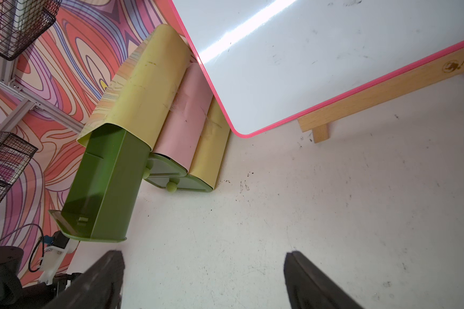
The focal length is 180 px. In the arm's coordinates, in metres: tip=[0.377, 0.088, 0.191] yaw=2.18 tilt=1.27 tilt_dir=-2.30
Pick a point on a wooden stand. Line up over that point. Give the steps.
Wooden stand: at (362, 99)
Spot straight below the gripper: (302, 299)
Error right in the image: about 0.142 m
Error up in the image: about 0.170 m
Image right, in the arm's axes = (cos(yaw), sin(yaw)) = (cos(2.18), sin(2.18)) = (-0.572, 0.820)
Image up, in the arm's axes = (-sin(yaw), cos(yaw)) = (-0.820, -0.572)
Move = error right * image right + error up * image up = 0.142 * (-0.572, 0.820) + 0.170 * (-0.820, -0.572) = (-0.221, 0.019) m
Target = tip + move = (0.377, 0.088) + (-0.221, 0.019) = (0.156, 0.107) m
Length of the move = sqrt((-0.221)^2 + 0.019^2) = 0.222 m
Lined up before the move (within 0.02 m)? 0.222 >= 0.02, so no
